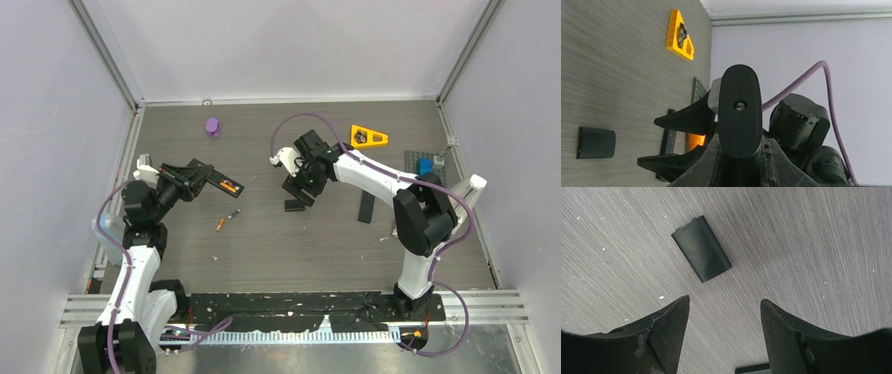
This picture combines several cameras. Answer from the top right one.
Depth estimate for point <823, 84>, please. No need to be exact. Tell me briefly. About 0.95 m from the camera.
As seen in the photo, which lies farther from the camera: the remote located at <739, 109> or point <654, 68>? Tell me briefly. That would be point <654, 68>.
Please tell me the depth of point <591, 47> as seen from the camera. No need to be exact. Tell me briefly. I'd estimate 0.40 m.
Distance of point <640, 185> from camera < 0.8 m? Yes
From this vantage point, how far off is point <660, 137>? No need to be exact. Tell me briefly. About 0.60 m from the camera.
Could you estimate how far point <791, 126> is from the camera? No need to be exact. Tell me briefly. About 0.35 m from the camera.
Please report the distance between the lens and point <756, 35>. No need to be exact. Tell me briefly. Around 1.02 m.
